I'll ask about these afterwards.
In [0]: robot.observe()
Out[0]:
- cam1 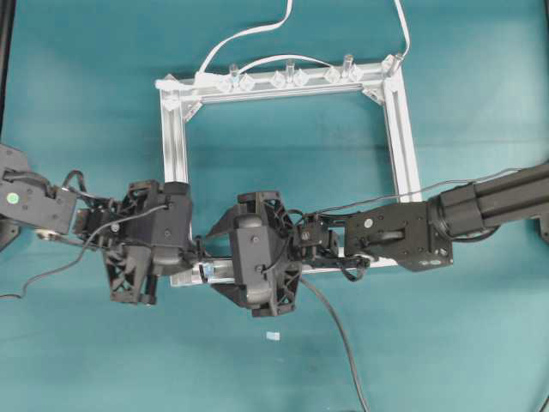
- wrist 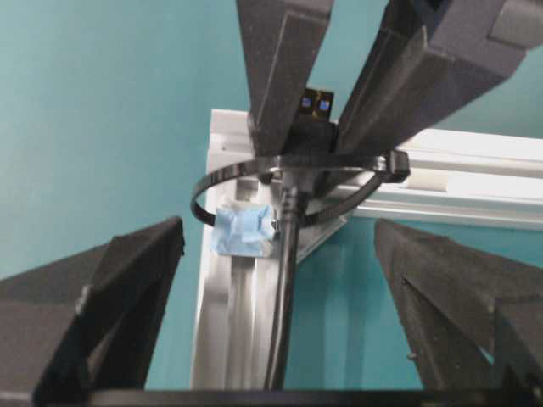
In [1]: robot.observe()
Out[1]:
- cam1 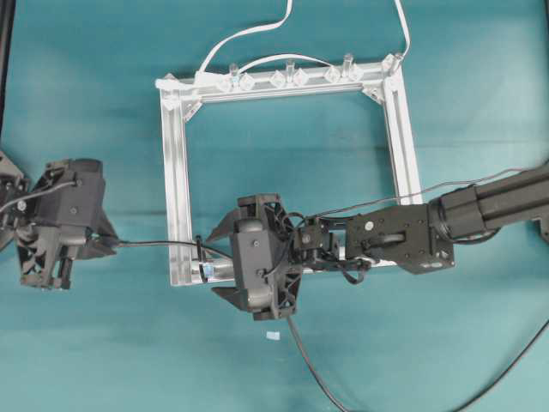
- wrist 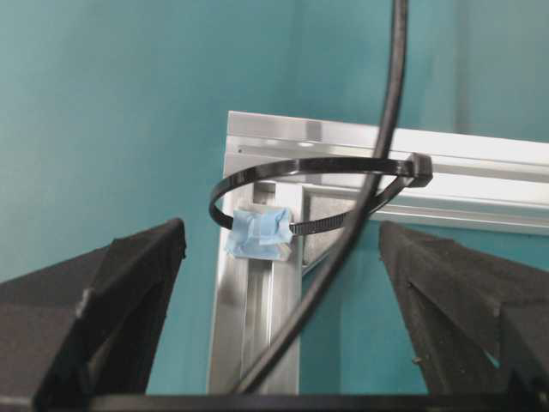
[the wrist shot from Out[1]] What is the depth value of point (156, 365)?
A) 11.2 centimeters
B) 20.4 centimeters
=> B) 20.4 centimeters
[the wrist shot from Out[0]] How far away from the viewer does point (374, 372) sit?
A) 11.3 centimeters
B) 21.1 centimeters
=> B) 21.1 centimeters
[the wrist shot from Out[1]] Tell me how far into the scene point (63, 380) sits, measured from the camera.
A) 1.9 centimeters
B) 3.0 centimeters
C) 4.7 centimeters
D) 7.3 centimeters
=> D) 7.3 centimeters
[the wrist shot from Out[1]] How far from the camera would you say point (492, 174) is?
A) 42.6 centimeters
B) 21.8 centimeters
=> B) 21.8 centimeters
